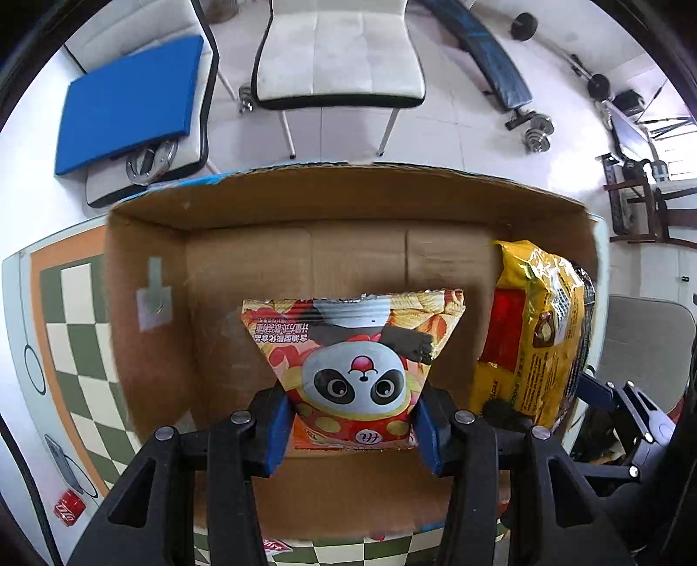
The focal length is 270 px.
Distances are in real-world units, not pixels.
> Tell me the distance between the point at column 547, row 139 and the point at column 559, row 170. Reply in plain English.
The distance separating the point at column 547, row 139 and the point at column 559, row 170 is roughly 26.6 centimetres.
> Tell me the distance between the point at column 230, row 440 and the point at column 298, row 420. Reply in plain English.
The distance separating the point at column 230, row 440 and the point at column 298, row 420 is roughly 3.5 centimetres.
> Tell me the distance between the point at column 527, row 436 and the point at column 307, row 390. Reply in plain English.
The distance separating the point at column 527, row 436 and the point at column 307, row 390 is roughly 7.5 centimetres.
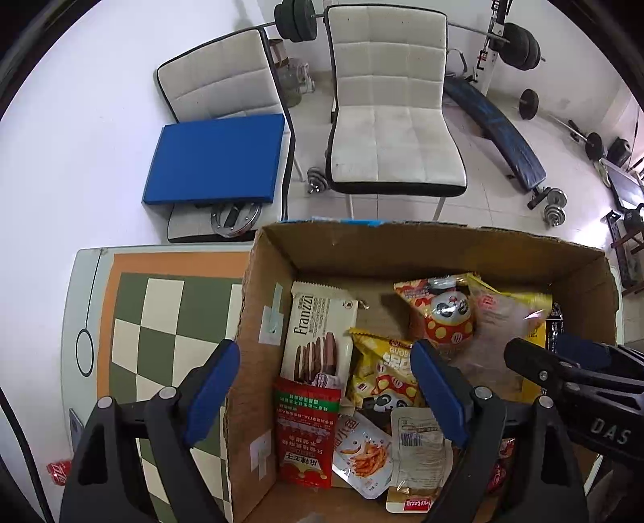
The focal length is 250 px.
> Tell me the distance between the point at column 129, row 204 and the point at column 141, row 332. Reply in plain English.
The distance separating the point at column 129, row 204 and the point at column 141, row 332 is roughly 48.8 centimetres.
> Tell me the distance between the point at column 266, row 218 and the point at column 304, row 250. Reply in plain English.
The distance separating the point at column 266, row 218 and the point at column 304, row 250 is roughly 47.3 centimetres.
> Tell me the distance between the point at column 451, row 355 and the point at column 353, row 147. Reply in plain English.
The distance separating the point at column 451, row 355 and the point at column 353, row 147 is roughly 66.6 centimetres.
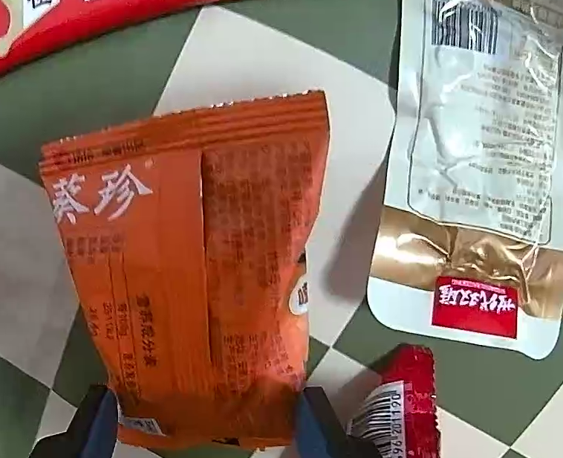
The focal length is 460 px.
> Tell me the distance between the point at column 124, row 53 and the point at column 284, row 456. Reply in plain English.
The distance separating the point at column 124, row 53 and the point at column 284, row 456 is roughly 14.3 centimetres.
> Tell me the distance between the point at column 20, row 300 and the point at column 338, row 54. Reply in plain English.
The distance separating the point at column 20, row 300 and the point at column 338, row 54 is roughly 13.8 centimetres.
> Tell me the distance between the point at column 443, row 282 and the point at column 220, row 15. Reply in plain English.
The distance separating the point at column 443, row 282 and the point at column 220, row 15 is roughly 9.2 centimetres.
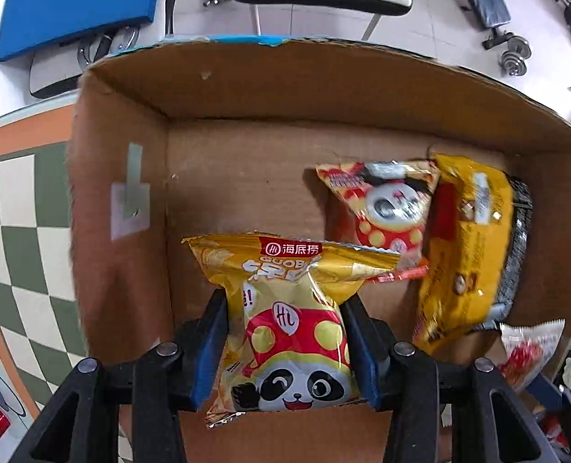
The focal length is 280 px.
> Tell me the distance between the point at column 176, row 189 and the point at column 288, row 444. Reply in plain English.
The distance separating the point at column 176, row 189 and the point at column 288, row 444 is roughly 21.0 centimetres.
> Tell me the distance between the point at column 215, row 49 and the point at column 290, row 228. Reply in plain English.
The distance separating the point at column 215, row 49 and the point at column 290, row 228 is roughly 13.0 centimetres.
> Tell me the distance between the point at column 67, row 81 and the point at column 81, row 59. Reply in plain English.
The distance separating the point at column 67, row 81 and the point at column 81, row 59 is roughly 6.1 centimetres.
